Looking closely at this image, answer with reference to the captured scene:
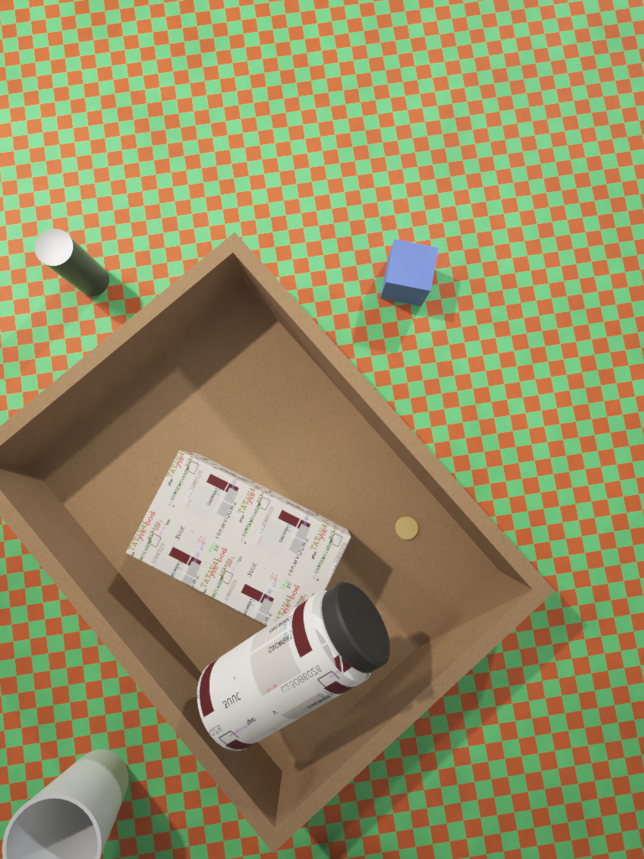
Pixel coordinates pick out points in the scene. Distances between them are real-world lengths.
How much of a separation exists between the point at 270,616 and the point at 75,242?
1.187 ft

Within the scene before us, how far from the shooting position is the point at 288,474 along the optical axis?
1.557 ft

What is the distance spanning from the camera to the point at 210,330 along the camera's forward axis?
0.487 metres

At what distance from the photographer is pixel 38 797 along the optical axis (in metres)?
0.374

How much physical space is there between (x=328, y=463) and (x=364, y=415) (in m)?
0.058

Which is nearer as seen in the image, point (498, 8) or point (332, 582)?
point (332, 582)

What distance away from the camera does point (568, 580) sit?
0.469m

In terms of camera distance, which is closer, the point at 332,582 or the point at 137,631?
the point at 137,631

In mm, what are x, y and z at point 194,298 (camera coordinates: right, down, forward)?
(-114, -117, 436)

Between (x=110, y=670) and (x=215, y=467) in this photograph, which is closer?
(x=215, y=467)

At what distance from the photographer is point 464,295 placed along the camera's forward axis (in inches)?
19.42

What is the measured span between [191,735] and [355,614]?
17.4cm

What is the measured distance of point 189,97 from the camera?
0.511m

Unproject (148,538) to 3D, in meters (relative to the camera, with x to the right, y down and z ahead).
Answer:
(-0.144, 0.090, 0.407)

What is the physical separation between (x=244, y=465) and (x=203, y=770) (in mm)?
284

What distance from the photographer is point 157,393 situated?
1.579 ft

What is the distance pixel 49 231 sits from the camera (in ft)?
1.387
